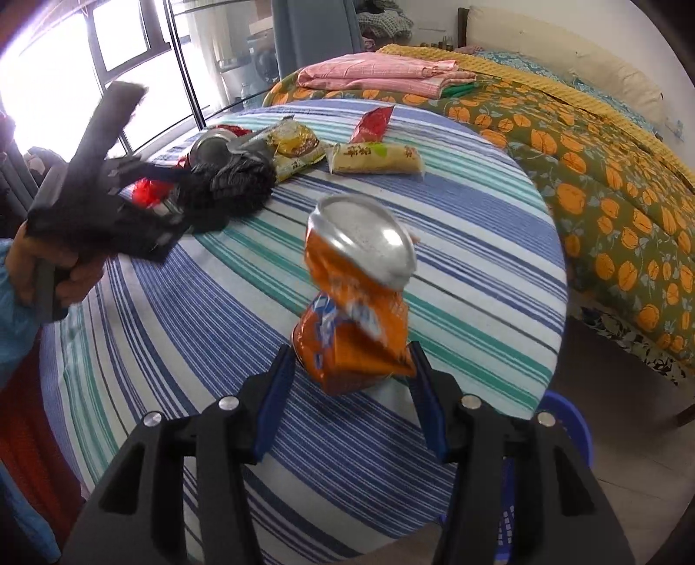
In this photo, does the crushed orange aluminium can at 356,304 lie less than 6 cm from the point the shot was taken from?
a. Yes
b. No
b.
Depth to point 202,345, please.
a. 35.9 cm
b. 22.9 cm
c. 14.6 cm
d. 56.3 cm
c.
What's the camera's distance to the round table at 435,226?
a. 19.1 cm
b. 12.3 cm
a.
